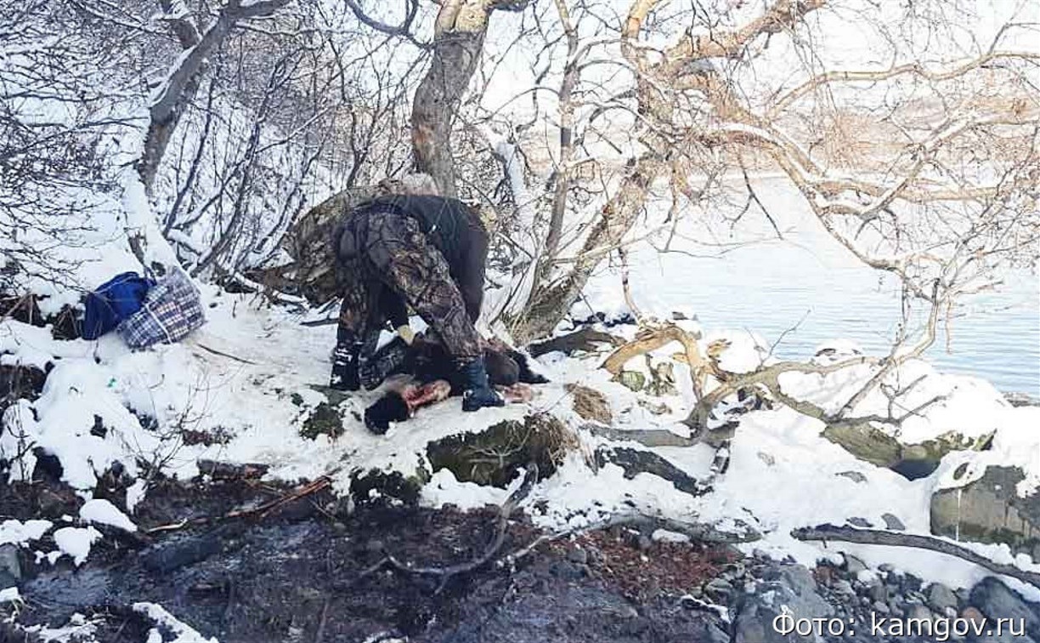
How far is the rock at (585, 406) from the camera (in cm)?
535.2
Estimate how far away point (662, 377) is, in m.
6.719
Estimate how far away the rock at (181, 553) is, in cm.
368.3
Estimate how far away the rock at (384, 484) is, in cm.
419.5
